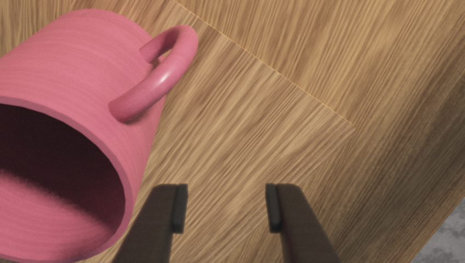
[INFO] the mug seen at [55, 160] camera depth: 21.6 centimetres
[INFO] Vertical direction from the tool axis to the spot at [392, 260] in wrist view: down
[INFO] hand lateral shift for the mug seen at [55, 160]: left 10.0 centimetres
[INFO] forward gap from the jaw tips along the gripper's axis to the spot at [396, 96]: 15.0 centimetres
